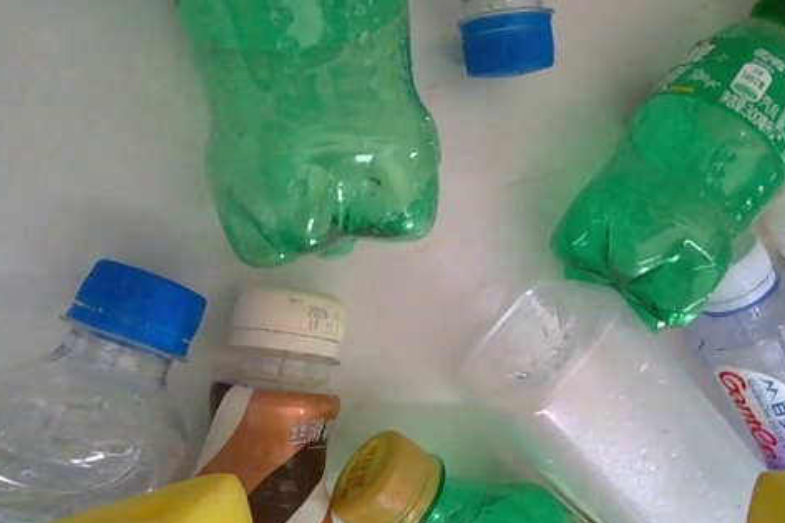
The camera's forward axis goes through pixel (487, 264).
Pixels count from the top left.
(1) Give the vector from the gripper fingertips to the green Sprite bottle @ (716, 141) in millimeters, in the camera frame with x right, y down, z forward.
Solution: [74, -75, 121]
